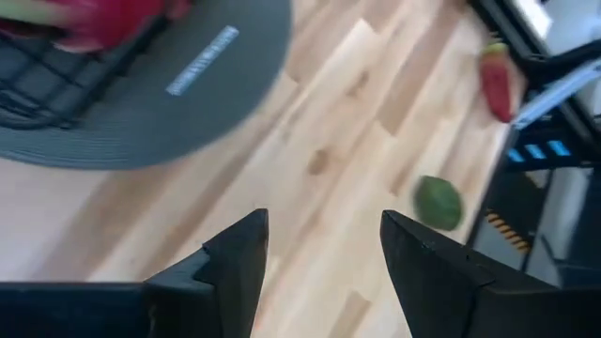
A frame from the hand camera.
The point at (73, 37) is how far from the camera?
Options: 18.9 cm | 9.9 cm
18.9 cm
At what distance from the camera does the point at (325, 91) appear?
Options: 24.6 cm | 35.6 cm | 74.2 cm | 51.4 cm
35.6 cm
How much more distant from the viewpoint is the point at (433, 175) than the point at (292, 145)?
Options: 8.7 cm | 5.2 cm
8.7 cm
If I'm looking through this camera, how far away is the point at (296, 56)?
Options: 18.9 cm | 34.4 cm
34.4 cm
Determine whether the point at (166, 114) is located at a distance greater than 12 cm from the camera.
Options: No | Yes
Yes
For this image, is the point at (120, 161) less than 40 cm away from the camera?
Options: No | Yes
Yes
